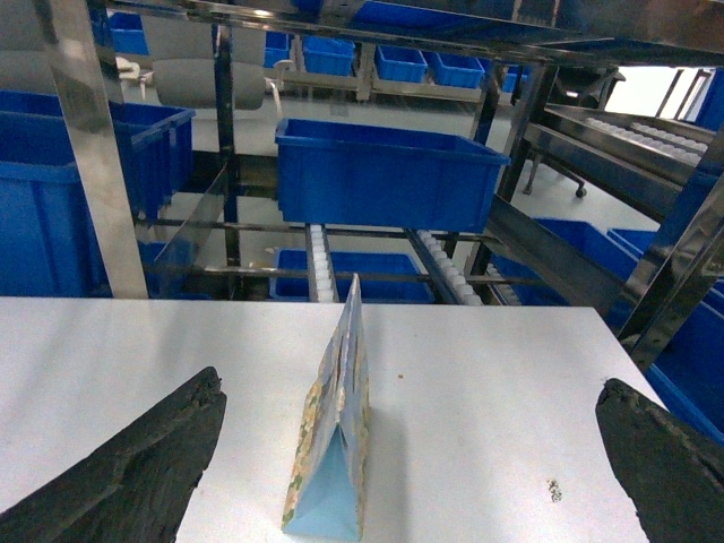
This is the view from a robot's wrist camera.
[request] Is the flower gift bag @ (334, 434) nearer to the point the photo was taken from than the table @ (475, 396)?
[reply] Yes.
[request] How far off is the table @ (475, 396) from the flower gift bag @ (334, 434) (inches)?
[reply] 9.5 inches.
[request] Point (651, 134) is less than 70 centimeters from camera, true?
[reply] No.
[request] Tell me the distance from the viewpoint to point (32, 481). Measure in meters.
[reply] 0.328 meters.
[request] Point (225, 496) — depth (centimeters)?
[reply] 33.1 centimeters.
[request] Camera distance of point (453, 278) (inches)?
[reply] 30.2 inches.
